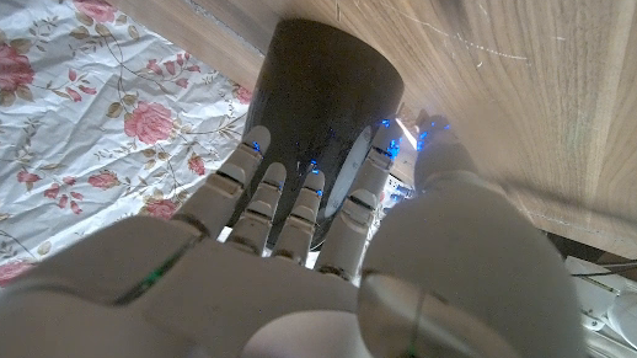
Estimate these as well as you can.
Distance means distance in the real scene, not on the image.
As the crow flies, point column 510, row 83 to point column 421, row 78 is 76 millimeters.
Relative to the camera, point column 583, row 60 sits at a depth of 164 millimeters.
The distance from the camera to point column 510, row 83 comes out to 214 millimeters.
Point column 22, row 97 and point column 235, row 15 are 400 millimeters apart.
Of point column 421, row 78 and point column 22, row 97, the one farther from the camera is point column 22, row 97.
